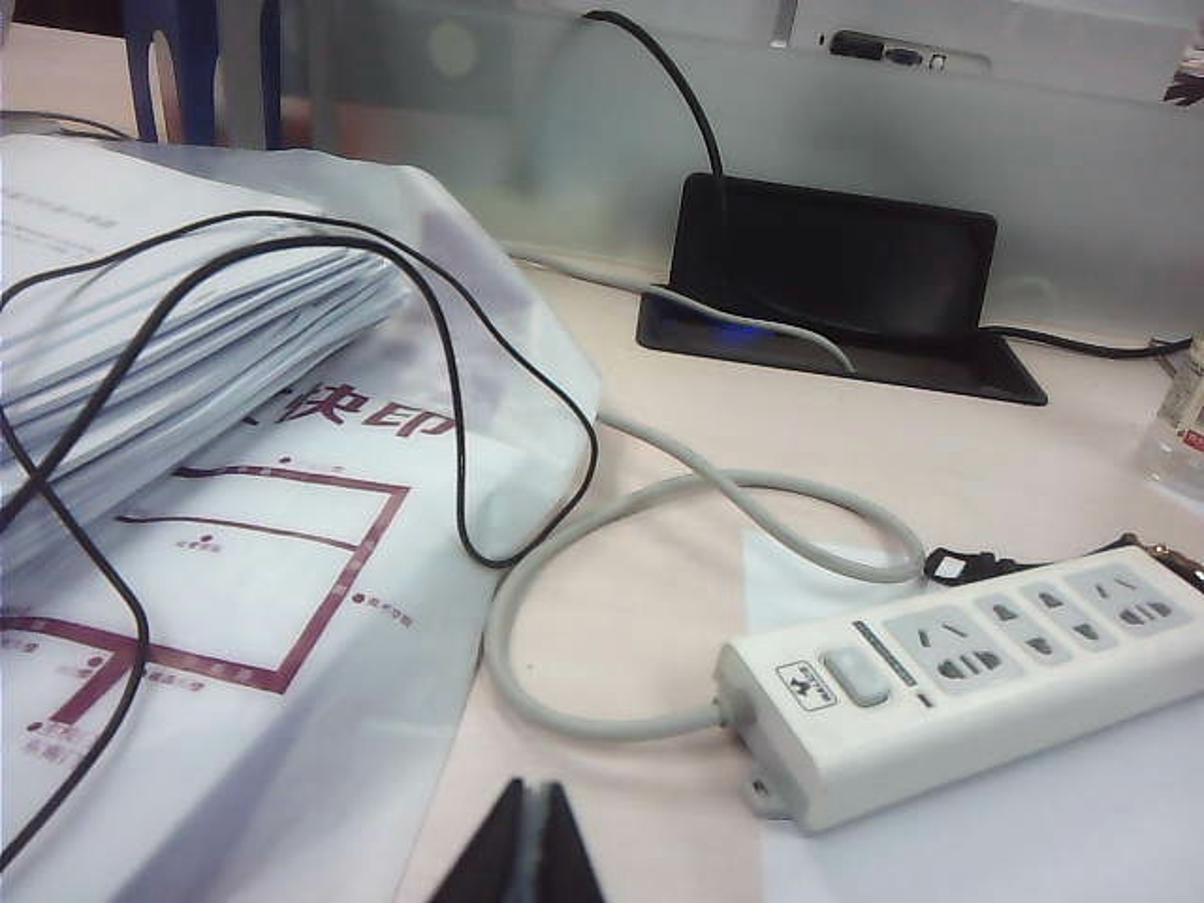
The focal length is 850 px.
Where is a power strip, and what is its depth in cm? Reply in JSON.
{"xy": [871, 706], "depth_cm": 26.2}
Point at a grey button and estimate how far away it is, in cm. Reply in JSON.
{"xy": [851, 666], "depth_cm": 27.2}
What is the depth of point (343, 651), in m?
0.26
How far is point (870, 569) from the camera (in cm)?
34.5
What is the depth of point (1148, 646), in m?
0.30
